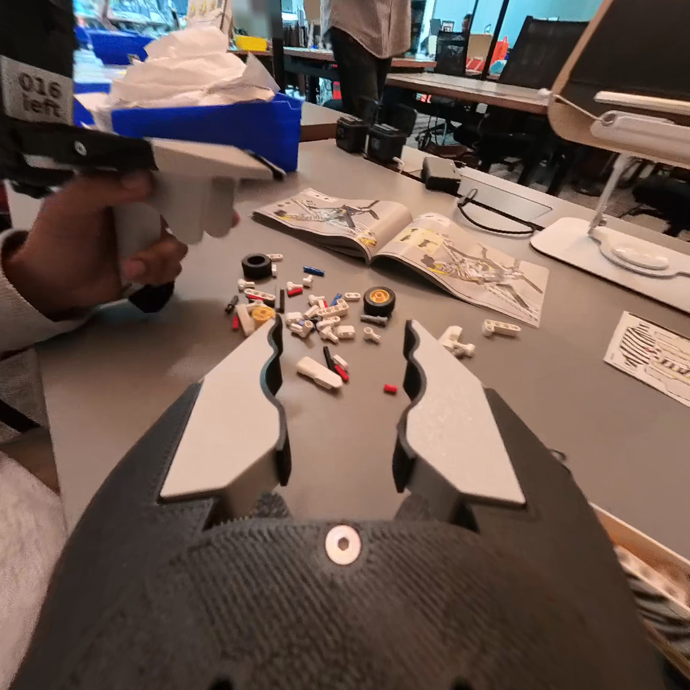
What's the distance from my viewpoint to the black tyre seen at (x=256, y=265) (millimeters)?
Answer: 293
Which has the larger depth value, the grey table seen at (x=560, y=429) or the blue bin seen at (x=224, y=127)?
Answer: blue bin
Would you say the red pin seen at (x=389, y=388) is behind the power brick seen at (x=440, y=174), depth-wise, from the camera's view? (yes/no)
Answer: No
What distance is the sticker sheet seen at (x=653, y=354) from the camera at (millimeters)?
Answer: 262
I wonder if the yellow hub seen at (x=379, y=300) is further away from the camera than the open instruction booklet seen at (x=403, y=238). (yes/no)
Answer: No
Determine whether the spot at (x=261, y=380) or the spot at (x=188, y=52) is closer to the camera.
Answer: spot at (x=261, y=380)
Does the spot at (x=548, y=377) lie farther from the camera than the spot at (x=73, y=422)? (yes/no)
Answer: Yes
